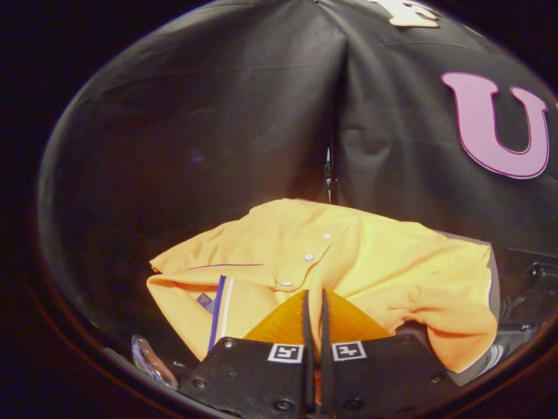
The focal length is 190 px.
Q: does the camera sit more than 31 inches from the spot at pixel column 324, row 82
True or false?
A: false
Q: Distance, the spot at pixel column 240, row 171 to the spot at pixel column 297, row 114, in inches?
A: 7.4
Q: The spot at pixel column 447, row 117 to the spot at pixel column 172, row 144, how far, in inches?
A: 23.2
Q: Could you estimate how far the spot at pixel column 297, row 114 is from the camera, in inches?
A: 14.4
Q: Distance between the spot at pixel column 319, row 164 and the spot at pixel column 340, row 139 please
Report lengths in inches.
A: 4.3
